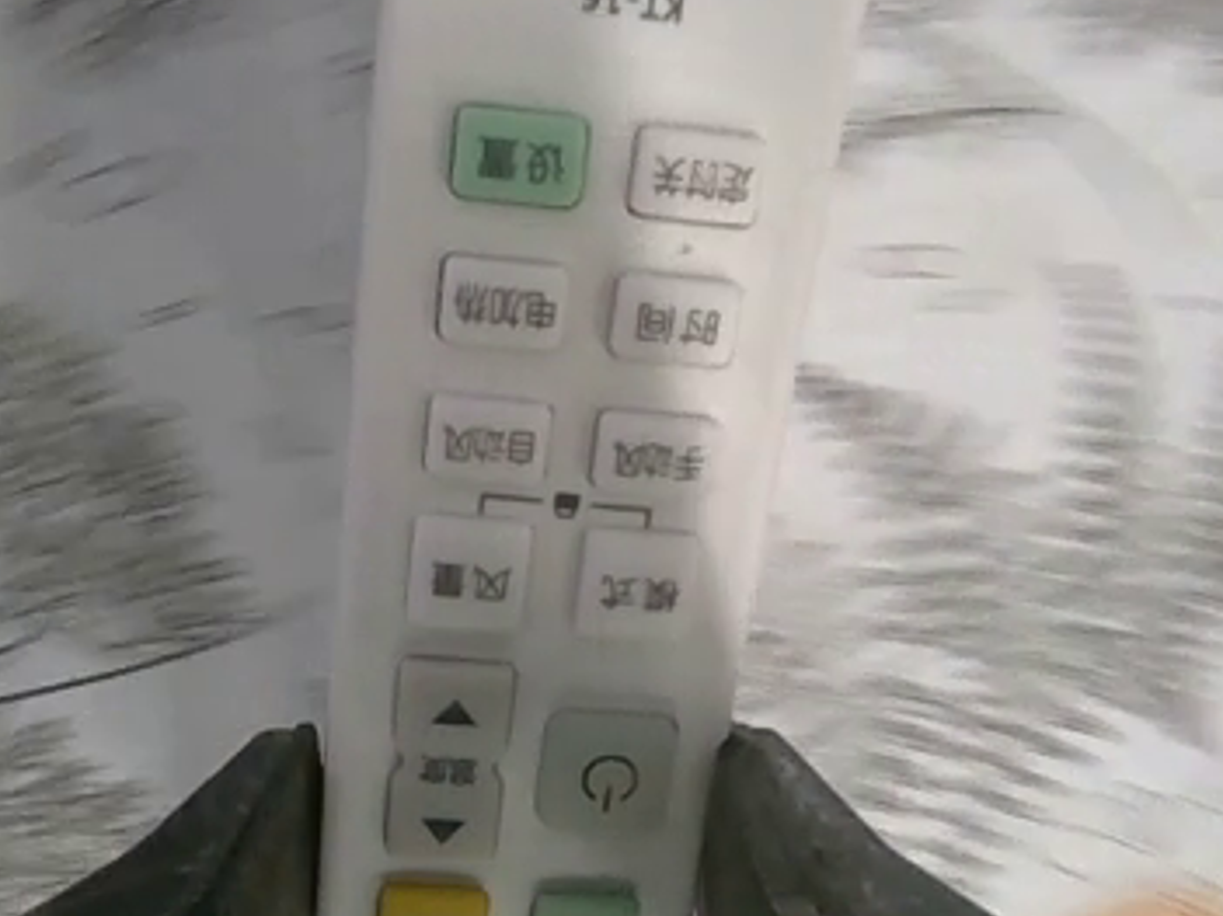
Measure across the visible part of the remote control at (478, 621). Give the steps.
Physical span ≈ 3.4 cm
Edge pixels: (339, 605), (737, 651)
Span in the image = √((737 − 339)² + (651 − 605)²) = 401 px
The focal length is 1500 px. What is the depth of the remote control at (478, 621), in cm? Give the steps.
Distance = focal length × physical span / span in the image = 1500 × 3.4 / 401 = 12.7 cm
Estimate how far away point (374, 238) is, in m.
0.113
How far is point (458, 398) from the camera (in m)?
0.117
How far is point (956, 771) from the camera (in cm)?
20.8
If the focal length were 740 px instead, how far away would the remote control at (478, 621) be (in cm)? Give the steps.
Distance = focal length × physical span / span in the image = 740 × 3.4 / 401 = 6.3 cm
